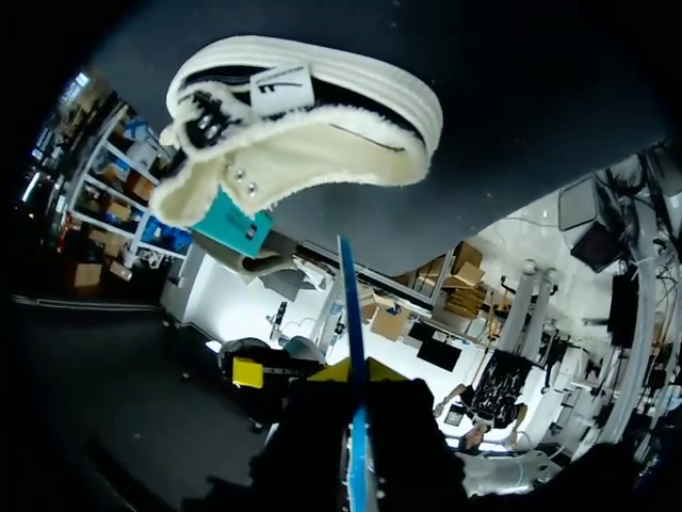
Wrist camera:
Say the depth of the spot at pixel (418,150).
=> Roughly 10.7 cm
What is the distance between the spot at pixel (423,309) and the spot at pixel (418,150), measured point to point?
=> Roughly 139.4 cm
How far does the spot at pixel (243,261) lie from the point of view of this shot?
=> Roughly 181.4 cm
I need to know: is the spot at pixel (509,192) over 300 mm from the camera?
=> No
